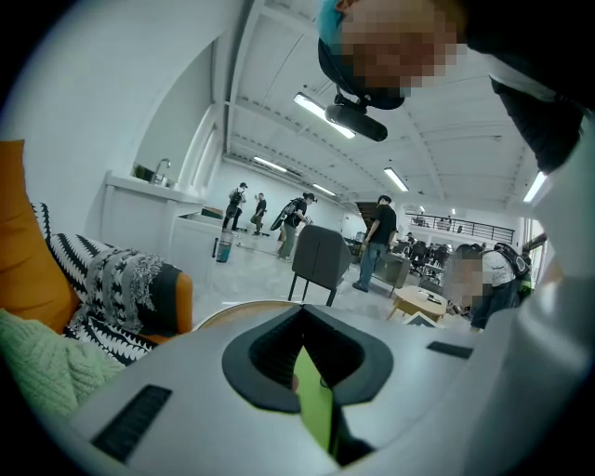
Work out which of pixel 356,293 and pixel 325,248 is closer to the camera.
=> pixel 325,248
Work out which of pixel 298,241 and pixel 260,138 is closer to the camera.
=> pixel 298,241
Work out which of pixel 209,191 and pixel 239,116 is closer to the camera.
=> pixel 239,116
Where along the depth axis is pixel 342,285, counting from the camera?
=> around 226 centimetres
